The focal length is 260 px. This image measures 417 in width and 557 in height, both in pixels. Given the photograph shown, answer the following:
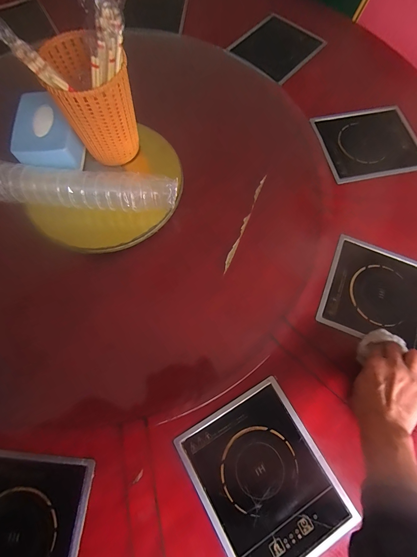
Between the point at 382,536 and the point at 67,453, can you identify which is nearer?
the point at 382,536

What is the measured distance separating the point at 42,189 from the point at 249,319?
486mm

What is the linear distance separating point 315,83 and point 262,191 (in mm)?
381

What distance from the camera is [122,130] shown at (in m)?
0.492

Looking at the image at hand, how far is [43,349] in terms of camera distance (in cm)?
52.9

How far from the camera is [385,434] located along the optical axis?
341 mm

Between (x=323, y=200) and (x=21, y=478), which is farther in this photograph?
(x=323, y=200)

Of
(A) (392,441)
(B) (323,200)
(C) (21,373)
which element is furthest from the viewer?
(B) (323,200)

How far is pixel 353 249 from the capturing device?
547mm

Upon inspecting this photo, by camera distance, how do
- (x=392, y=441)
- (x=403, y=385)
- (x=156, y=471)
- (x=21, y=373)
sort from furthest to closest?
(x=21, y=373) > (x=156, y=471) > (x=403, y=385) > (x=392, y=441)

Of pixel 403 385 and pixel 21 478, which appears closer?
pixel 403 385

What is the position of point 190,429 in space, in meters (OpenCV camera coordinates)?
(-0.029, 0.250, 0.439)

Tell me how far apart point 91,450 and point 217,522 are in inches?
8.81

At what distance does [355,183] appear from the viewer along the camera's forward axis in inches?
23.77

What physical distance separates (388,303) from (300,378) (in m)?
0.233

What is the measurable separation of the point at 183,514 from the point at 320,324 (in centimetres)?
38.2

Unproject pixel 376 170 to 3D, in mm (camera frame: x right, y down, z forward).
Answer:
(393, -252, 620)

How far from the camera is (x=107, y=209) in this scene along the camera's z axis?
21.71 inches

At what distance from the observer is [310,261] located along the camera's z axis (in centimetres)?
53.2

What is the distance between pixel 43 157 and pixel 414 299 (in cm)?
77.6

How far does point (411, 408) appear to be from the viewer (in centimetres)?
36.5

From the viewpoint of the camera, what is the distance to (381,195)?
0.596 metres

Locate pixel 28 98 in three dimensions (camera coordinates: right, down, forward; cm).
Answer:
(-36.9, -36.8, 54.3)
